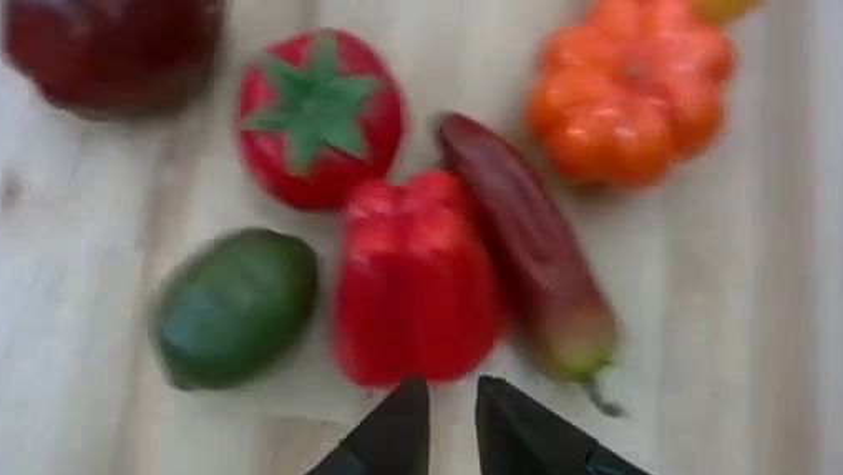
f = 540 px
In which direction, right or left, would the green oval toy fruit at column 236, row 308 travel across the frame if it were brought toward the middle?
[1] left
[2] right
2
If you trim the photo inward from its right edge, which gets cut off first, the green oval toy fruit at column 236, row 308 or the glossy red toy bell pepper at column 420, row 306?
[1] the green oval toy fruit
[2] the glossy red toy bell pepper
2
